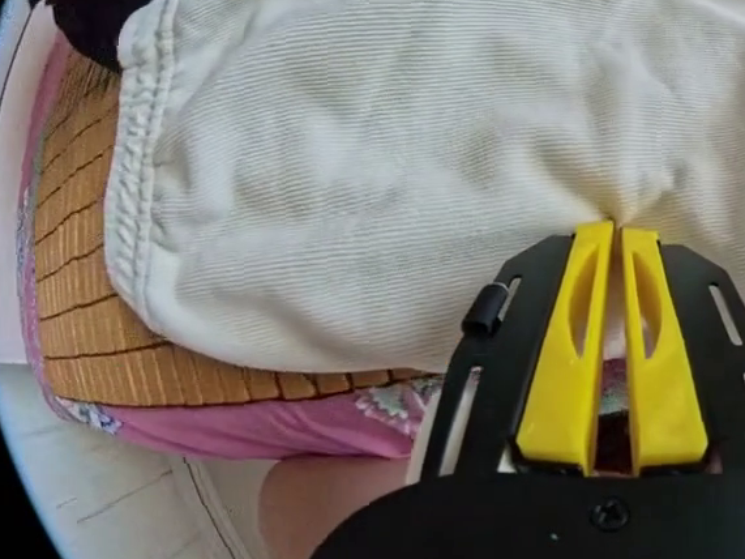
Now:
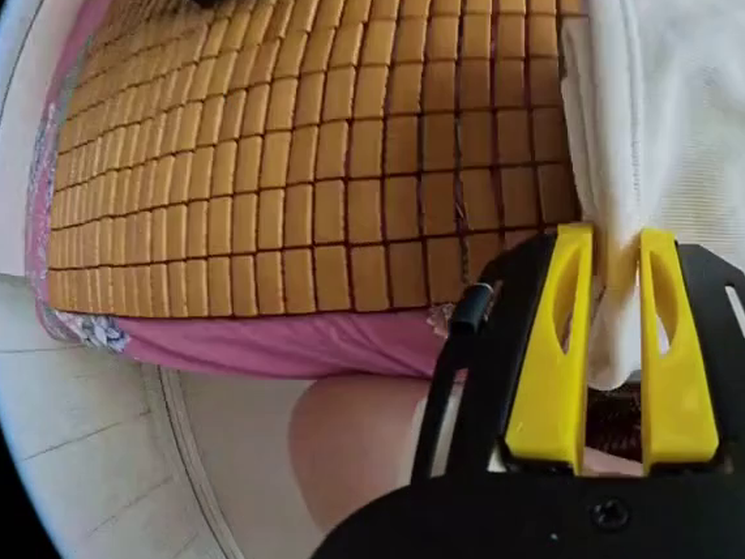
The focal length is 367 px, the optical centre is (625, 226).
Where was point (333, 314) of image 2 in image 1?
[268, 402]
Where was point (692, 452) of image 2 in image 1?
on the gripper
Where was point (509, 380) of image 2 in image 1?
on the gripper
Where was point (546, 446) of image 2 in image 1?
on the gripper
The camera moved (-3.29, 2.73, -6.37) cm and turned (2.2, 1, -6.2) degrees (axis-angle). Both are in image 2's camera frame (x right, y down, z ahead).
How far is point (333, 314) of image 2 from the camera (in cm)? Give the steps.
Same point in image 1: (268, 402)
Lens distortion: too large to triangulate
Estimated depth ≈ 19.8 cm
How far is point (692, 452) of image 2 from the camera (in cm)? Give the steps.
Same point in image 1: it moves with the camera, so can't triangulate
Estimated depth ≈ 6.0 cm
